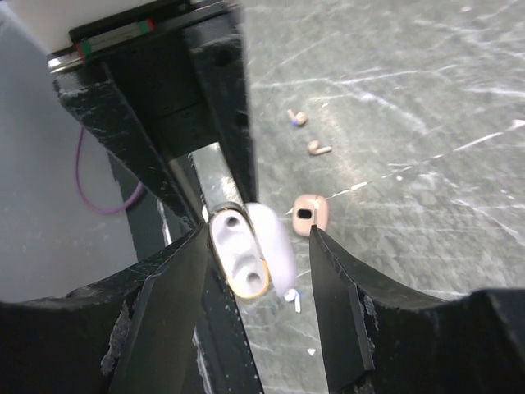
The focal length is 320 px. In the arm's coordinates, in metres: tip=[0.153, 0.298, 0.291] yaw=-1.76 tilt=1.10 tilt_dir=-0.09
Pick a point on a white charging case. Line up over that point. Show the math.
White charging case: pixel (252, 246)
Spot straight below the gripper: (262, 237)
Error right in the image ≈ -0.008 m
Error up in the image ≈ -0.005 m
Image right, in the arm's axes = (cos(yaw), sin(yaw)) = (cos(-1.76), sin(-1.76)) = (-0.188, -0.982)
Image up, in the arm's axes = (-sin(yaw), cos(yaw)) = (0.982, -0.188)
Move = error right · image right + error up · image up = -0.008 · (-0.188, -0.982) + (-0.005) · (0.982, -0.188) = (-0.003, 0.009) m
Goal = tip + move = (0.153, 0.298) + (-0.003, 0.009) = (0.150, 0.307) m
Distance to move = √((-0.003)² + 0.009²) = 0.009 m
Lined up to begin with (within 0.02 m)? 0.009 < 0.02, so yes
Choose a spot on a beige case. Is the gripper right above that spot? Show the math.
Beige case: pixel (310, 207)
Spot straight below the gripper: (262, 237)
Error right in the image ≈ 0.006 m
Error up in the image ≈ 0.058 m
Image right, in the arm's axes = (cos(yaw), sin(yaw)) = (cos(-1.76), sin(-1.76)) = (-0.188, -0.982)
Image up, in the arm's axes = (-sin(yaw), cos(yaw)) = (0.982, -0.188)
Move = error right · image right + error up · image up = 0.006 · (-0.188, -0.982) + 0.058 · (0.982, -0.188) = (0.056, -0.017) m
Goal = tip + move = (0.153, 0.298) + (0.056, -0.017) = (0.209, 0.281) m
Distance to move = √(0.056² + (-0.017)²) = 0.059 m
Lined up (within 0.02 m)? 0.059 ≥ 0.02, so no
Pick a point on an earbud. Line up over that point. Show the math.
Earbud: pixel (314, 149)
Spot straight below the gripper: (262, 237)
Error right in the image ≈ 0.012 m
Error up in the image ≈ 0.139 m
Image right, in the arm's axes = (cos(yaw), sin(yaw)) = (cos(-1.76), sin(-1.76)) = (-0.188, -0.982)
Image up, in the arm's axes = (-sin(yaw), cos(yaw)) = (0.982, -0.188)
Move = error right · image right + error up · image up = 0.012 · (-0.188, -0.982) + 0.139 · (0.982, -0.188) = (0.134, -0.038) m
Goal = tip + move = (0.153, 0.298) + (0.134, -0.038) = (0.287, 0.260) m
Distance to move = √(0.134² + (-0.038)²) = 0.139 m
Lined up to begin with (within 0.02 m)? 0.139 ≥ 0.02, so no
